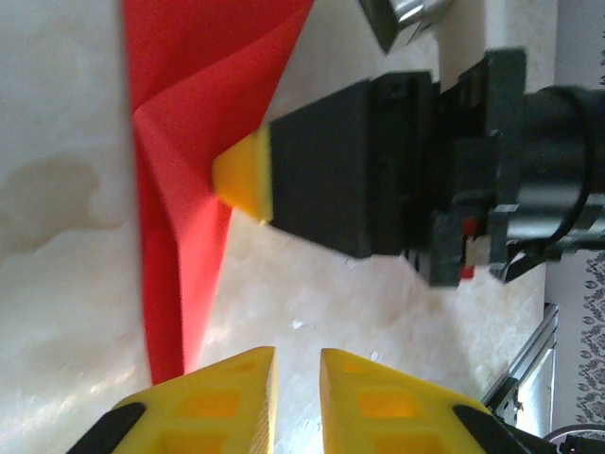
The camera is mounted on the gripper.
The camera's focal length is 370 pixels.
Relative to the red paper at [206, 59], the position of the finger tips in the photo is lower.
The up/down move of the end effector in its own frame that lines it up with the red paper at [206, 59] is 6.9 cm up.
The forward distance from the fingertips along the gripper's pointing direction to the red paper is 9.1 cm.
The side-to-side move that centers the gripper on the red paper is 3.7 cm to the left.
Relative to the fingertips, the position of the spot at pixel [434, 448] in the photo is lower.
